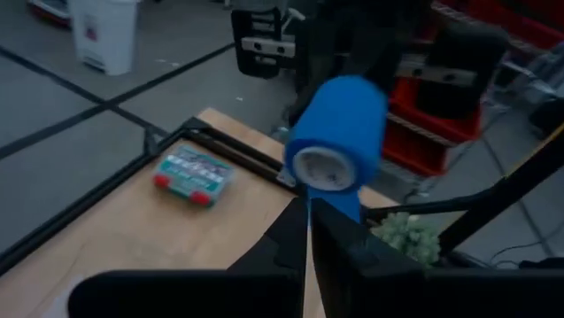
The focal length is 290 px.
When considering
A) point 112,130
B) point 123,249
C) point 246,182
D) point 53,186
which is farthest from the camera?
point 112,130

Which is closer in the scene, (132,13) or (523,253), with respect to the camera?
(132,13)

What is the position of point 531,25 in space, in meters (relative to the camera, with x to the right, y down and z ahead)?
(1.273, -0.681, 1.445)

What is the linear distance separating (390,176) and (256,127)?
1222 millimetres

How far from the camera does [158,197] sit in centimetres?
61.3

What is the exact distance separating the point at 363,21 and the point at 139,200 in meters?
0.56

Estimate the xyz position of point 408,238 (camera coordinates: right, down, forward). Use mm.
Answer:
(267, 168, 597)

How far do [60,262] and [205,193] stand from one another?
10.36 inches

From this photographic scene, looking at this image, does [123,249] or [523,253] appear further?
[523,253]

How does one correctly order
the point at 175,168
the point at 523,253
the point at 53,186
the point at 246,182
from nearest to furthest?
the point at 175,168 < the point at 246,182 < the point at 53,186 < the point at 523,253

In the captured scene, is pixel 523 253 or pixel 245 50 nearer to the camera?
pixel 245 50

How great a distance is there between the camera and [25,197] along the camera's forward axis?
131.5cm

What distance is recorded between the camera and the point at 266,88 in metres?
3.02

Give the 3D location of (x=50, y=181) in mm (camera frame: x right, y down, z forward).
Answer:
(-1155, 111, 1422)

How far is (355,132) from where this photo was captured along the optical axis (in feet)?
0.46

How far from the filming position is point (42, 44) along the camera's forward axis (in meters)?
2.25

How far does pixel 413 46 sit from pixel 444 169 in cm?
213.2

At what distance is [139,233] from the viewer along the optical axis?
0.54 meters

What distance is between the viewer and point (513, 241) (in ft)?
7.89

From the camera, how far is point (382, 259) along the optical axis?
0.200 ft

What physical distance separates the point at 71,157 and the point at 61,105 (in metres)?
0.50

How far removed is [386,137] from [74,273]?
202.3 centimetres

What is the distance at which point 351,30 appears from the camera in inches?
7.93
